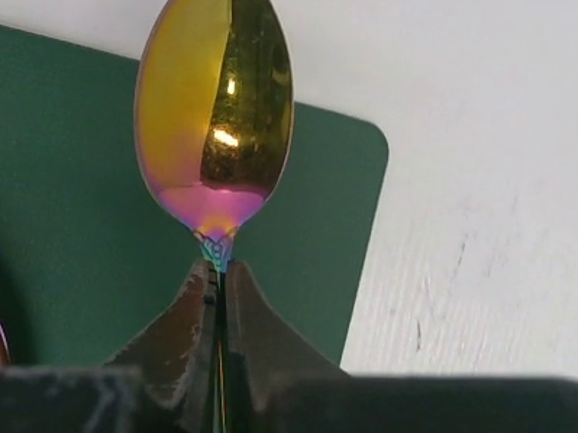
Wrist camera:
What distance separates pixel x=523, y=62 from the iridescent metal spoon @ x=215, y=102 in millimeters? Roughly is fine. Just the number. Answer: 183
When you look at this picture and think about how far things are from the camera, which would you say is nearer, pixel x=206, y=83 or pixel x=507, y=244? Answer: pixel x=206, y=83
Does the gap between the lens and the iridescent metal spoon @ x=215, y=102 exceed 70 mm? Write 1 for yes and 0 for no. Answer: 1
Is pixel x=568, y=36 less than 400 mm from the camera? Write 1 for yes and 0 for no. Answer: 1
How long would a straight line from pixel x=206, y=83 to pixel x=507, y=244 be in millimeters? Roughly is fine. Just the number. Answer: 183
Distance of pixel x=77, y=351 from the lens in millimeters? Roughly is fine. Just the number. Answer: 222
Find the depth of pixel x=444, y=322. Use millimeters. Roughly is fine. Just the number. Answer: 259
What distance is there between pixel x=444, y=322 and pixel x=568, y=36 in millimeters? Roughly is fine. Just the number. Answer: 140
